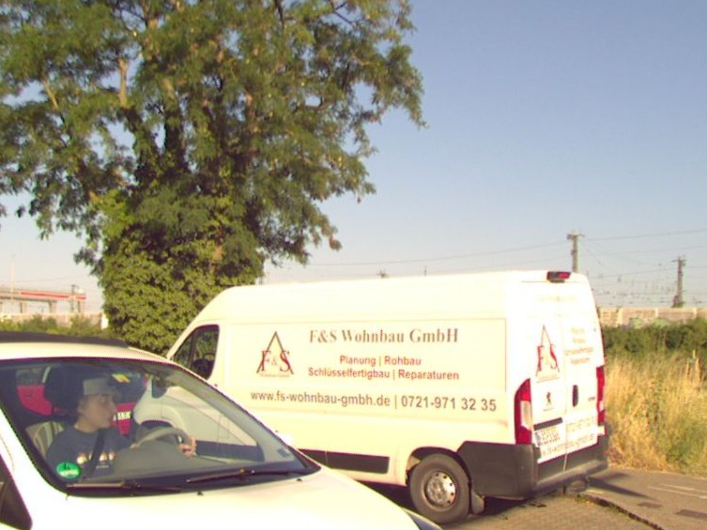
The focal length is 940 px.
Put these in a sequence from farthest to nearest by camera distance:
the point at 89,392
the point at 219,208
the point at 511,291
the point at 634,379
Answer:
the point at 219,208
the point at 634,379
the point at 511,291
the point at 89,392

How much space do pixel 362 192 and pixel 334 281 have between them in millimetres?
11924

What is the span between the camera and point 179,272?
21.3m

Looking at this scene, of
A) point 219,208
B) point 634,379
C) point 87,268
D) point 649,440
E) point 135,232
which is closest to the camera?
point 649,440

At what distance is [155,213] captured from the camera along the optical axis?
1998 centimetres

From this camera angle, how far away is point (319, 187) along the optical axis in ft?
67.7

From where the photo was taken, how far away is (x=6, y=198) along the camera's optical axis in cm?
2200

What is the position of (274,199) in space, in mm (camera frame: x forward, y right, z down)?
(20946, -1799, -1431)

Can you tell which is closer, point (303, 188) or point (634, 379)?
point (634, 379)

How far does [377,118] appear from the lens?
26347 mm

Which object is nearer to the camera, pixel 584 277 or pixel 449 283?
pixel 449 283

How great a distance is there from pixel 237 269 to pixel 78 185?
4456 millimetres

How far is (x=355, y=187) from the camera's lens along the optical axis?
72.0 ft

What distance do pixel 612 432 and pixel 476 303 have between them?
2391mm

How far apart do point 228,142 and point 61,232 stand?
17.1ft

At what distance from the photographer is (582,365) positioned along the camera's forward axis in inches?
390

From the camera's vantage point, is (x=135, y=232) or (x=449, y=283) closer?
(x=449, y=283)

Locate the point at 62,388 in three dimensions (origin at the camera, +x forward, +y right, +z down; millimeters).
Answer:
(4192, -1343, 554)

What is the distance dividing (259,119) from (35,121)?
5349 mm

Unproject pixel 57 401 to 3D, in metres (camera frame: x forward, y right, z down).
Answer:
(4.22, -1.37, 0.61)

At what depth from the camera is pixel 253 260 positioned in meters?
21.2

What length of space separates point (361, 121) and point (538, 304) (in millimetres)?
18007

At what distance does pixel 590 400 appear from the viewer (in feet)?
33.0
